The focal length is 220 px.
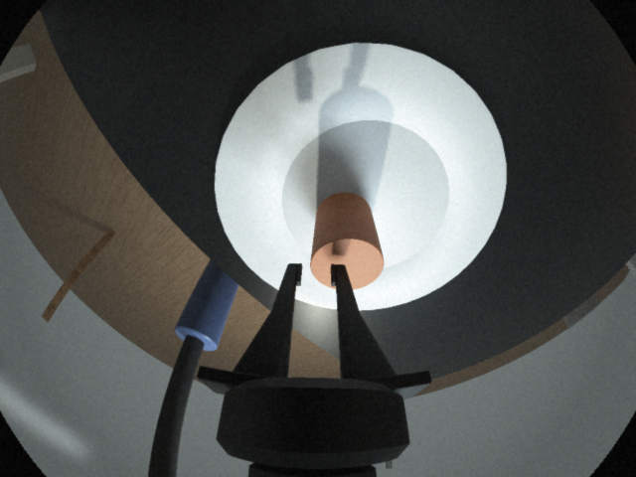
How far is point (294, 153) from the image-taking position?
0.515 ft

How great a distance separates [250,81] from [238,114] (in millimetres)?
29

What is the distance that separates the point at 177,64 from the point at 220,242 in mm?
177

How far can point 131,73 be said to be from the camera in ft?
0.359

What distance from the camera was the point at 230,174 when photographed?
15.8 cm

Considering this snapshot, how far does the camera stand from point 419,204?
0.578ft

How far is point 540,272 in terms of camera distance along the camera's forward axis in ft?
0.743

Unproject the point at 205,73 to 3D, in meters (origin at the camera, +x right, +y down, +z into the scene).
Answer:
(-0.084, -0.123, 0.121)

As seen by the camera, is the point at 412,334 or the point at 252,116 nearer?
the point at 252,116

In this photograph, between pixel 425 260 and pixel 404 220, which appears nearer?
pixel 404 220

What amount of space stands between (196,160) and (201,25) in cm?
11.6

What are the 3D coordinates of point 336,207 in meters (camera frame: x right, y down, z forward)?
(0.013, -0.022, 0.158)

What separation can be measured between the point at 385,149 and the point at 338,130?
0.037 meters

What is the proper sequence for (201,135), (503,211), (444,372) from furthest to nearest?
(444,372) > (503,211) > (201,135)

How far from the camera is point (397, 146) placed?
0.149 metres

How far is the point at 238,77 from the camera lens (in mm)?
125

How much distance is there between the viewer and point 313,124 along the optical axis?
0.141 m

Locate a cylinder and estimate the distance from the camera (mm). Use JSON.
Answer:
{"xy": [346, 240], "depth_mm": 129}

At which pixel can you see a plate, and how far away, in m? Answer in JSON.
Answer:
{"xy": [371, 151], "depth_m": 0.153}
